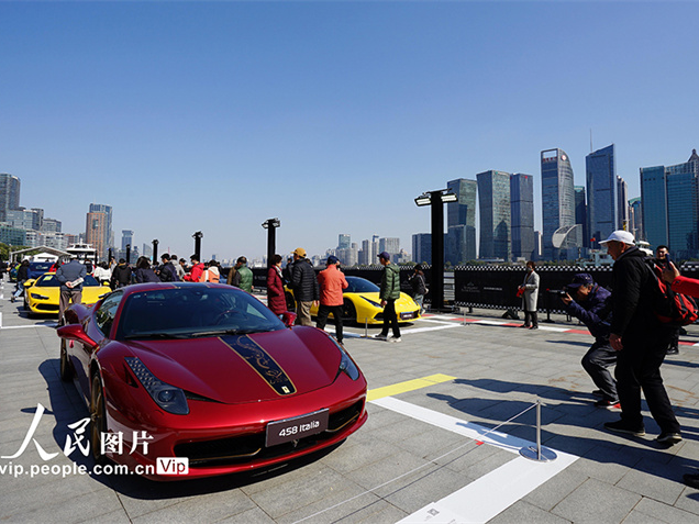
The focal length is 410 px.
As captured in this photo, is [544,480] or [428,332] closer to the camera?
[544,480]

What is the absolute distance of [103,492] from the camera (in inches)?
108

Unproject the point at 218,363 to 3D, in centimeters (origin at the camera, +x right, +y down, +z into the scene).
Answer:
(-92, 72, 297)

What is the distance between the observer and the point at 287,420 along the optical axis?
8.45ft

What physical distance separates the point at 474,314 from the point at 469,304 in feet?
3.46

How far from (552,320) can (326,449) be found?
36.3 ft

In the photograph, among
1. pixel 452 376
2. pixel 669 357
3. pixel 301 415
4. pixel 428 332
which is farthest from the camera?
pixel 428 332

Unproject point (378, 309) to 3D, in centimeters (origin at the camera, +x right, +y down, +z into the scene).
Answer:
(78, 125, 1077)

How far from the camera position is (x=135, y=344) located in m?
3.25

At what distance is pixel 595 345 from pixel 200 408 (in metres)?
4.09

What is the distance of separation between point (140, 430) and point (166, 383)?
0.29 meters

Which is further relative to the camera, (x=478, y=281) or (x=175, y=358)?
(x=478, y=281)

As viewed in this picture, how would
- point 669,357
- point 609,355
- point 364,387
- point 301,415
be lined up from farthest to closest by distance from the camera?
point 669,357, point 609,355, point 364,387, point 301,415

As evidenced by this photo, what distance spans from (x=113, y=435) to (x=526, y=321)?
10.3 metres

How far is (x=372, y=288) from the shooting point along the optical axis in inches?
463

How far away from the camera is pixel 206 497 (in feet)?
8.65

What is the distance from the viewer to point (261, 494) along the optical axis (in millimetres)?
2649

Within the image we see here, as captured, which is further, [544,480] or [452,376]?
[452,376]

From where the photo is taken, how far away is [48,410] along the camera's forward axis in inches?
175

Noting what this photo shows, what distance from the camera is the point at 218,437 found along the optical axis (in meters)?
2.45

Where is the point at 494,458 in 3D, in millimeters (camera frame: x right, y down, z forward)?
(1138, 1546, 3182)

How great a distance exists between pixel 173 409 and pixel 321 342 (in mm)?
1433

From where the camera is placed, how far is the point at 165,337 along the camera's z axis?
3.43 metres
